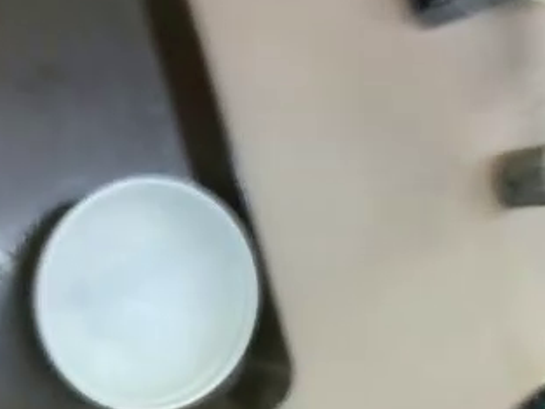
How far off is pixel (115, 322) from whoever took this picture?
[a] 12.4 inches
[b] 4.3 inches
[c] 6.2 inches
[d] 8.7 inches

[a] 12.4 inches

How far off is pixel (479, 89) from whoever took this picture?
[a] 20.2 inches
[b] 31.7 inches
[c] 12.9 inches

[a] 20.2 inches

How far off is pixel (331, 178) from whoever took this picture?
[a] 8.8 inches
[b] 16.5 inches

[b] 16.5 inches

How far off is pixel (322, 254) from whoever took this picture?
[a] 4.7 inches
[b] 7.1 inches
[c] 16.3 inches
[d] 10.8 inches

[c] 16.3 inches

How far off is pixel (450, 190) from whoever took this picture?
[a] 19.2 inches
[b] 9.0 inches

[a] 19.2 inches

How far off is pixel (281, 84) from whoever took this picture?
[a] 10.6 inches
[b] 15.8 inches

[b] 15.8 inches

